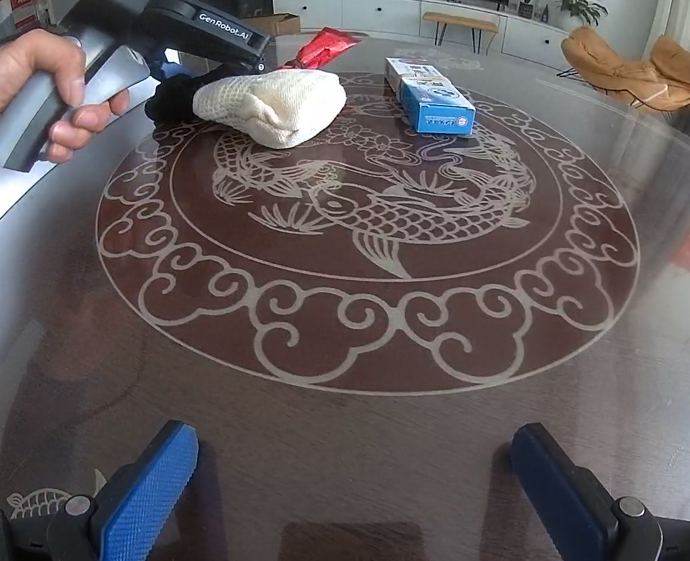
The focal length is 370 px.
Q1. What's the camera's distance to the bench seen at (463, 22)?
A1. About 1909 mm

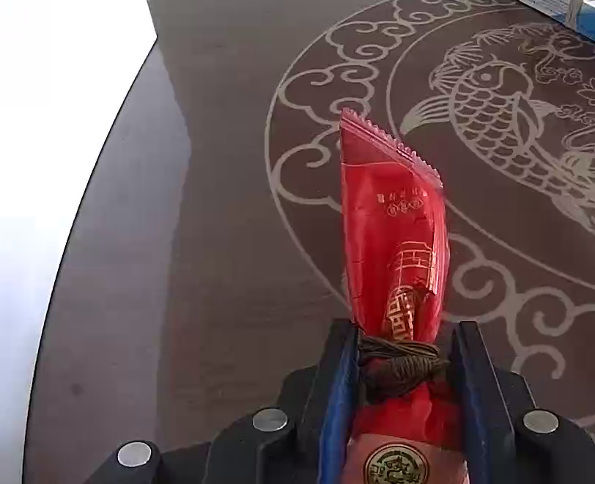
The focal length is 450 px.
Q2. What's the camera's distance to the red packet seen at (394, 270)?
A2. About 107 mm

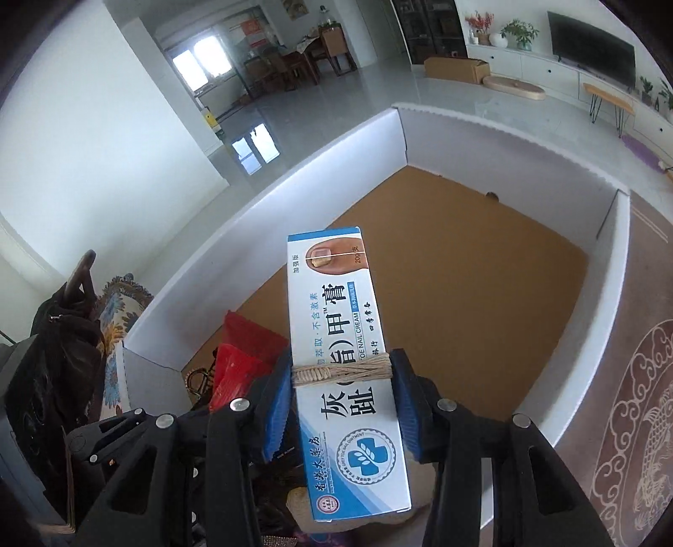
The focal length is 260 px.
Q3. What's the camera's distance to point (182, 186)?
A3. About 1416 mm

